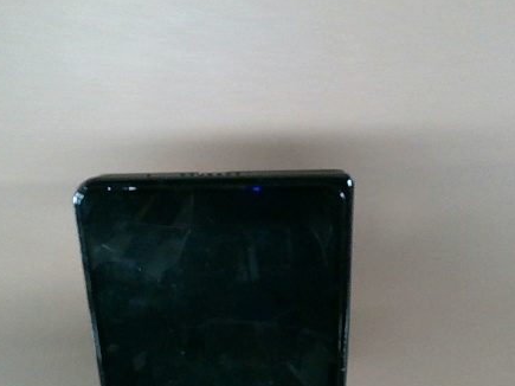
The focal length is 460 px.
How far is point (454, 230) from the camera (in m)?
0.234
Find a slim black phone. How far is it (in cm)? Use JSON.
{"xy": [217, 272], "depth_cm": 14.1}
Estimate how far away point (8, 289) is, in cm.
23.0
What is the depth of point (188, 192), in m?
0.123
